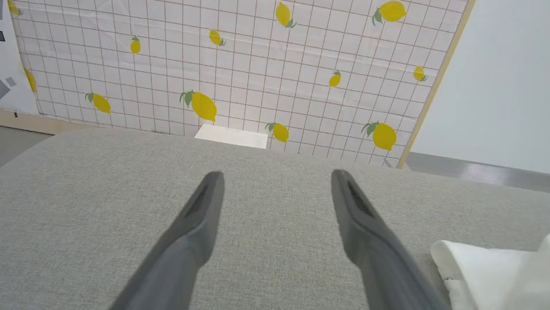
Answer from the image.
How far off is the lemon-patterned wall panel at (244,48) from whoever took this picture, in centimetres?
82.7 cm.
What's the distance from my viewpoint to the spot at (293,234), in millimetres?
276 mm.
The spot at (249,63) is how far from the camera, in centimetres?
84.7 cm.
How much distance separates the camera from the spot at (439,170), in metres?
1.209 m.
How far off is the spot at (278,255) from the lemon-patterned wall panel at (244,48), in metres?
0.707 m.
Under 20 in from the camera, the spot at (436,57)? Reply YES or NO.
NO.
